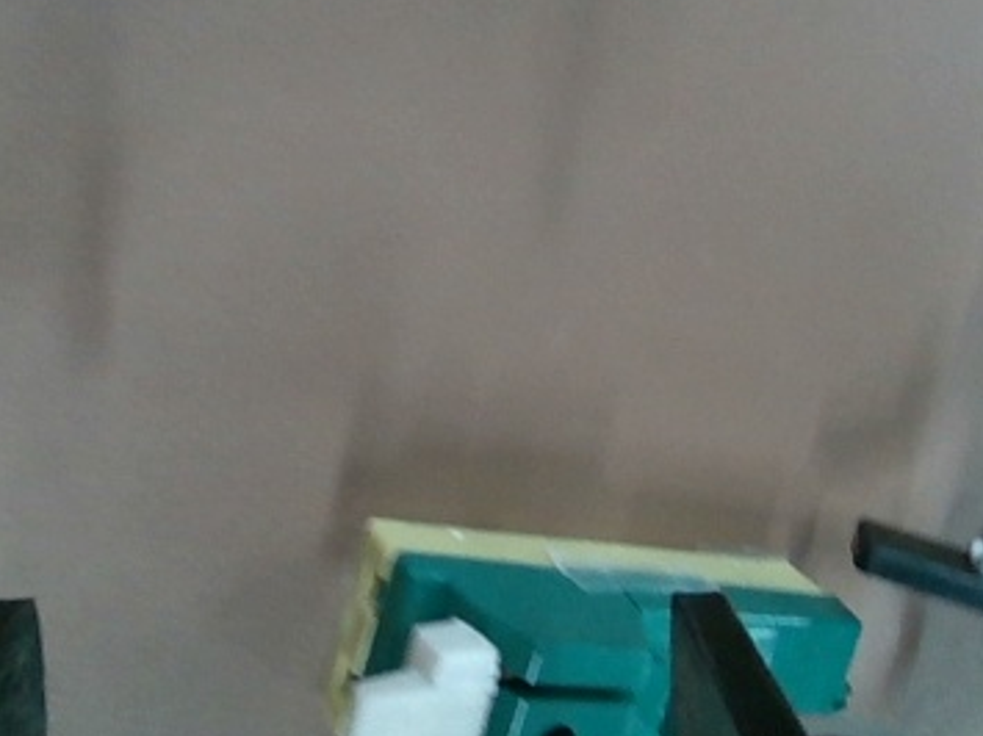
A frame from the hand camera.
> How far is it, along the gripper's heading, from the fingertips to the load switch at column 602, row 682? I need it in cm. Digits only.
3.8
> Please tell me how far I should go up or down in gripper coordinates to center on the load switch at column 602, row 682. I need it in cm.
3.3 down
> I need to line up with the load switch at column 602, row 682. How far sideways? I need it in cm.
4.5 to the right
